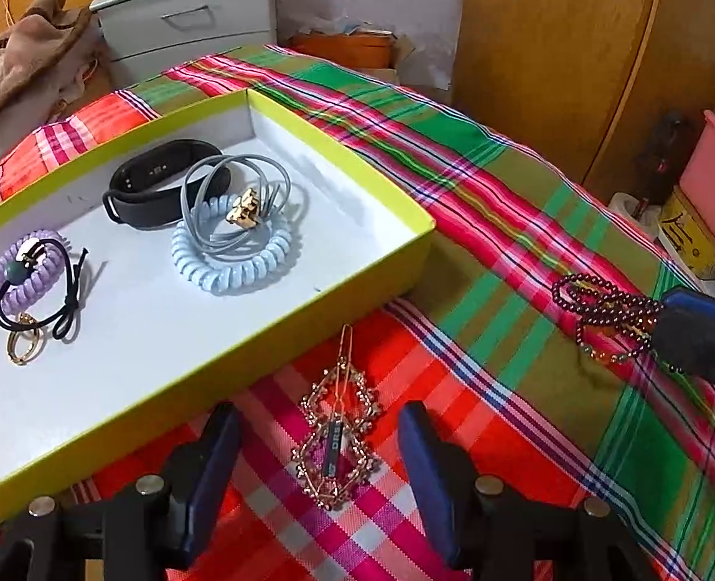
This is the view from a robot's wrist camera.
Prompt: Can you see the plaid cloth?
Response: yes

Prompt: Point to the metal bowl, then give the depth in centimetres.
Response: metal bowl not found

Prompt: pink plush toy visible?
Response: no

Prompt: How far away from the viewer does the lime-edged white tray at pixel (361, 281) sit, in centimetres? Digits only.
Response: 12.1

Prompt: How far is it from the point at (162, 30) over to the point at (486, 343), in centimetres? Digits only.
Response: 86.5

